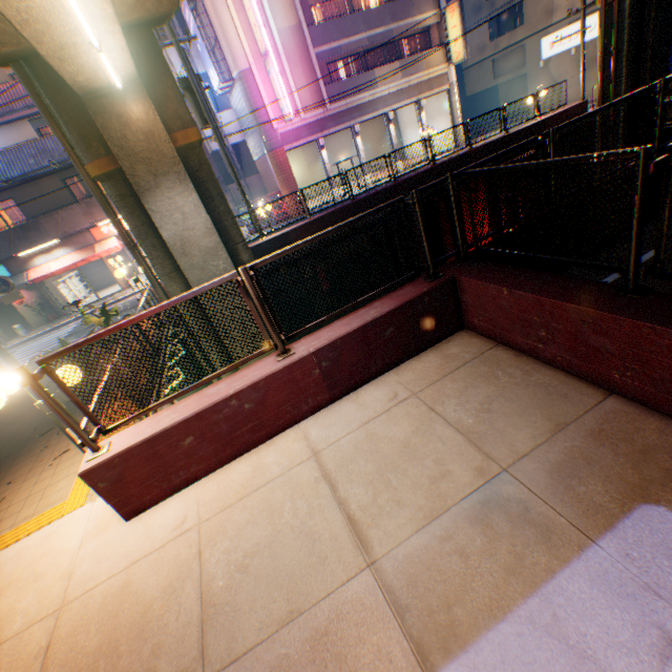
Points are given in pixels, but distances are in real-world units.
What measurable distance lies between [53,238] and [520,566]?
81.9 feet

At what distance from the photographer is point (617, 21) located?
48.2ft

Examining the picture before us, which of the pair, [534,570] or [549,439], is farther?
[549,439]

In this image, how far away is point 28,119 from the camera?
760 inches

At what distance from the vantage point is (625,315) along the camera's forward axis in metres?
3.02

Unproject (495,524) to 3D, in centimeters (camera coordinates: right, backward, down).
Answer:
(133, -281, 158)

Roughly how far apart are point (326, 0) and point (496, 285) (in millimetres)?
27696

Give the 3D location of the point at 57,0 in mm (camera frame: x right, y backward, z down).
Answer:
(-4113, -4957, -4949)

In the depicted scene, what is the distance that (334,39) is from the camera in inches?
851

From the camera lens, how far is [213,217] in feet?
35.6

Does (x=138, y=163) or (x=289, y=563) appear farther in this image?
(x=138, y=163)

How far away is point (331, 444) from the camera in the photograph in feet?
13.8

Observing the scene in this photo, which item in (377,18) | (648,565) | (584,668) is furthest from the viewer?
(377,18)

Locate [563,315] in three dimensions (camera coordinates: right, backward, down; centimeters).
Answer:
(243, -359, -22)

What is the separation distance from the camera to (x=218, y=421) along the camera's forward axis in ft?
14.0

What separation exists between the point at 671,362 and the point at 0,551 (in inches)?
317

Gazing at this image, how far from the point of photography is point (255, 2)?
1833 centimetres

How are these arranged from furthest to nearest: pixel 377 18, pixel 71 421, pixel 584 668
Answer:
pixel 377 18 → pixel 71 421 → pixel 584 668

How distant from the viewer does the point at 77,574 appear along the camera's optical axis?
12.5ft

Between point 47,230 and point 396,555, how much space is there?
24253 millimetres

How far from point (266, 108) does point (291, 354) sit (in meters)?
22.7

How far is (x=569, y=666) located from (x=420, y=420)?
228cm

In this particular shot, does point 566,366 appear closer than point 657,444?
No
